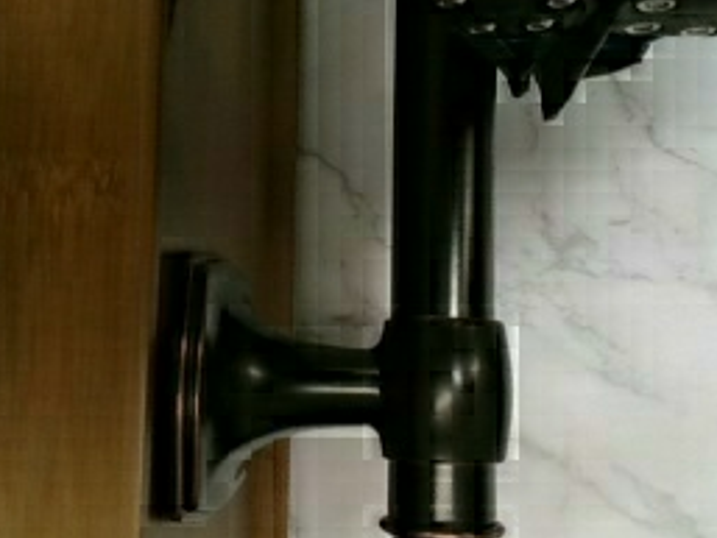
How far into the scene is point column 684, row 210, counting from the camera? Approximately 274 mm
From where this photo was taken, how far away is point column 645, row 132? Approximately 277 mm
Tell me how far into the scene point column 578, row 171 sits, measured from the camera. Approximately 277 mm
